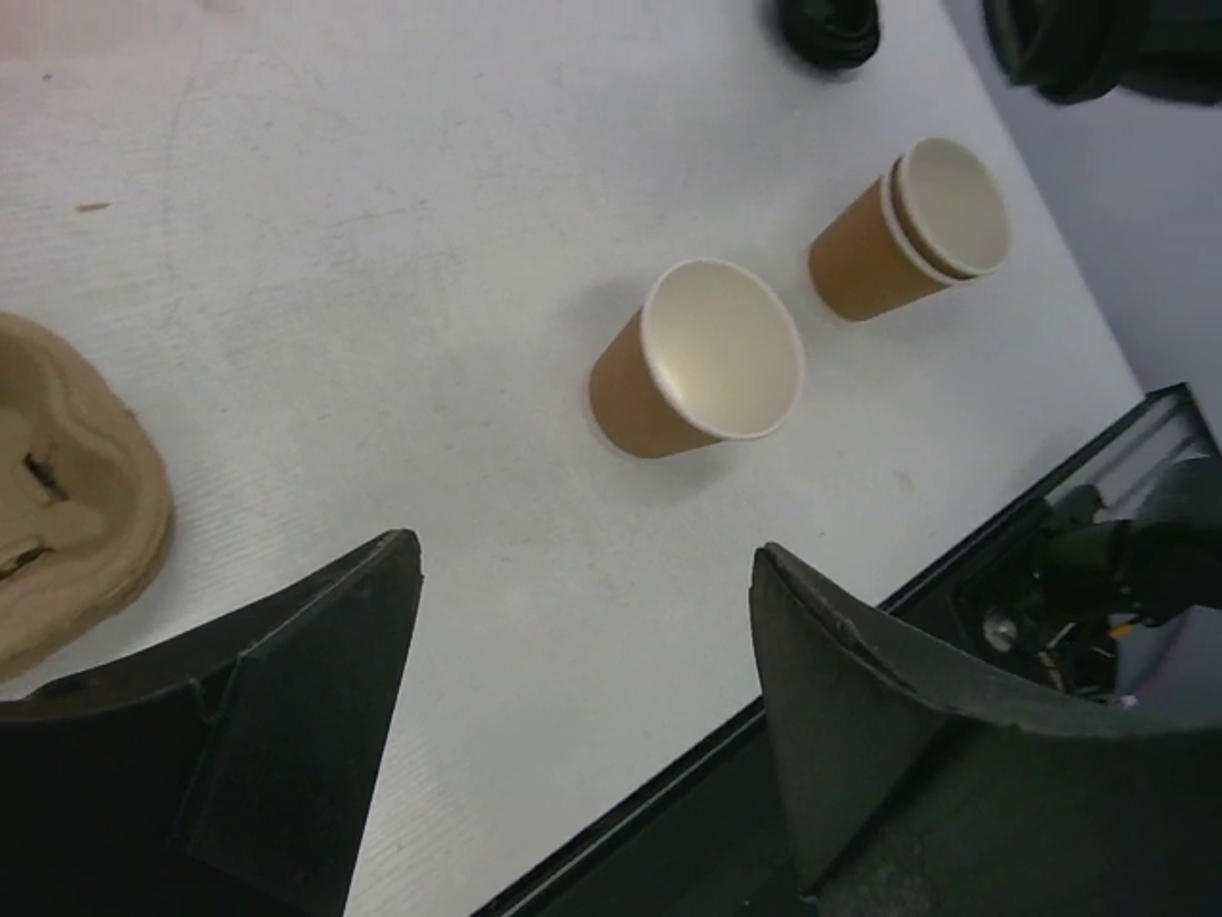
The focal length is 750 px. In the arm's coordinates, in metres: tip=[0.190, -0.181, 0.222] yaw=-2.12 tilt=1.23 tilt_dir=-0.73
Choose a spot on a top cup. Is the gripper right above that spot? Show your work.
Top cup: at (948, 195)
Spot straight below the gripper: (380, 630)
Offset right in the picture ≈ 0.270 m
Offset up in the picture ≈ 0.248 m
Picture right, in the arm's axes = (cos(yaw), sin(yaw)) = (cos(-2.12), sin(-2.12)) = (-0.522, -0.853)
Picture up, in the arm's axes = (-sin(yaw), cos(yaw)) = (0.853, -0.522)
Move = offset right × picture right + offset up × picture up = 0.270 × (-0.522, -0.853) + 0.248 × (0.853, -0.522) = (0.071, -0.360) m
Target = tip + move = (0.190, -0.181) + (0.071, -0.360) = (0.261, -0.541) m
Distance to move = √(0.071² + (-0.360)²) = 0.367 m
Lined up (within 0.02 m)? 0.367 ≥ 0.02, so no
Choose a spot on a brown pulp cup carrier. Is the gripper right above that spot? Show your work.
Brown pulp cup carrier: at (86, 505)
Spot straight below the gripper: (380, 630)
Offset right in the picture ≈ -0.111 m
Offset up in the picture ≈ 0.032 m
Picture right, in the arm's axes = (cos(yaw), sin(yaw)) = (cos(-2.12), sin(-2.12)) = (-0.522, -0.853)
Picture up, in the arm's axes = (-sin(yaw), cos(yaw)) = (0.853, -0.522)
Move = offset right × picture right + offset up × picture up = -0.111 × (-0.522, -0.853) + 0.032 × (0.853, -0.522) = (0.085, 0.078) m
Target = tip + move = (0.190, -0.181) + (0.085, 0.078) = (0.275, -0.103) m
Distance to move = √(0.085² + 0.078²) = 0.115 m
Lined up (within 0.02 m)? 0.115 ≥ 0.02, so no
